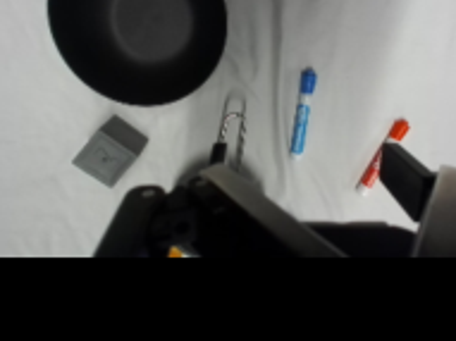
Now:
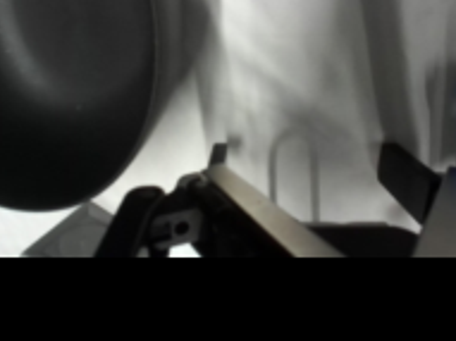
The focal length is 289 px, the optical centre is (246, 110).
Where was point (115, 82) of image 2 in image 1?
[157, 51]
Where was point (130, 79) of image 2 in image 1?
[165, 51]
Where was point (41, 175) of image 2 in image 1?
[123, 88]
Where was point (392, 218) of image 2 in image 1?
[269, 127]
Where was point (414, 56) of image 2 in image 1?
[284, 63]
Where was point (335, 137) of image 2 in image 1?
[253, 90]
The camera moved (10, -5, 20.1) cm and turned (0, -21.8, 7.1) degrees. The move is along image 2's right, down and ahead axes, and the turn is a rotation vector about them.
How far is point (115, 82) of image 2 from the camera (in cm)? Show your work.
Match in image 1: (157, 51)
Lens distortion: small
Corrected for the turn = (157, 51) rotated by (0, 21.8, -7.1) degrees = (263, 58)
Parallax in x = 263 − 115 = 148 px
Pixels from centre = 263 − 246 = 17 px
Depth = (focal length × move right − pixels from centre × move ahead) ÷ parallax = (289 × 10 − 17 × 20.1) ÷ 148 = (2890 − 341.7) ÷ 148 = 2548.3 ÷ 148 = 17.2 cm
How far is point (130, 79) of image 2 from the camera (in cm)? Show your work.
Match in image 1: (165, 51)
Lens distortion: small
Corrected for the turn = (165, 51) rotated by (0, 21.8, -7.1) degrees = (270, 56)
Parallax in x = 270 − 130 = 140 px
Pixels from centre = 270 − 246 = 24 px
Depth = (focal length × move right − pixels from centre × move ahead) ÷ parallax = (289 × 10 − 24 × 20.1) ÷ 140 = (2890 − 482.4) ÷ 140 = 2407.6 ÷ 140 = 17.2 cm
